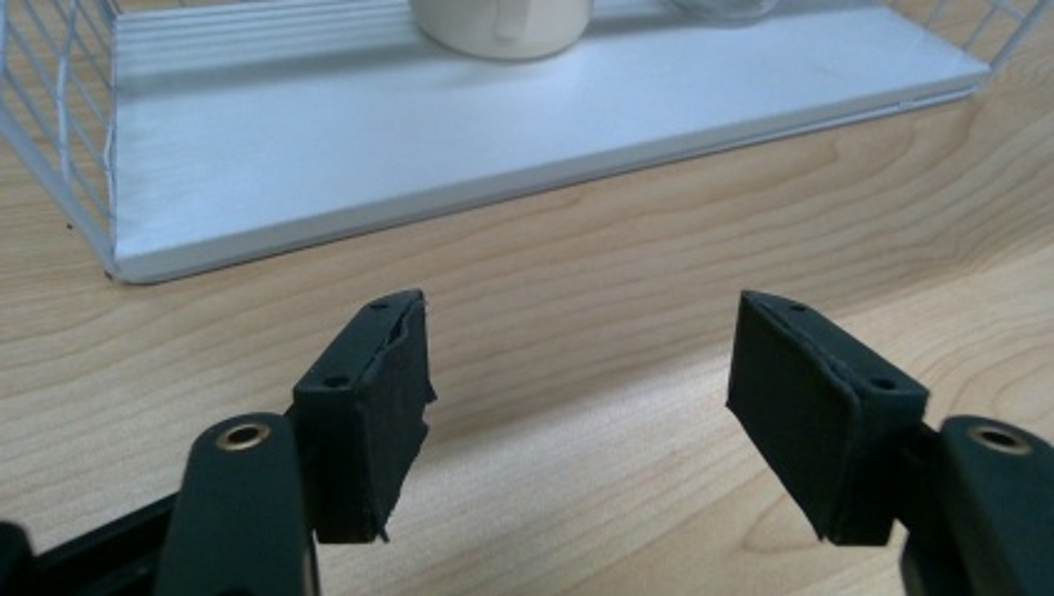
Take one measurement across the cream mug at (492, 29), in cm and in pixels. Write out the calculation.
Physical span ≈ 6.9 cm
Edges: (423, 29), (582, 29)
Apparent span = 582 − 423 = 159 px
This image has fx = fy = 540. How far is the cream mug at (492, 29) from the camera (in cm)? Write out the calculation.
Distance = focal length × physical span / apparent span = 540 × 6.9 / 159 = 23.4 cm
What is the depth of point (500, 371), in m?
0.160
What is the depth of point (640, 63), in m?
0.246
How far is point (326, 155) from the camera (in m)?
0.190
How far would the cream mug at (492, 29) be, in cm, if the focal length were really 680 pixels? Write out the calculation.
Distance = focal length × physical span / apparent span = 680 × 6.9 / 159 = 29.5 cm
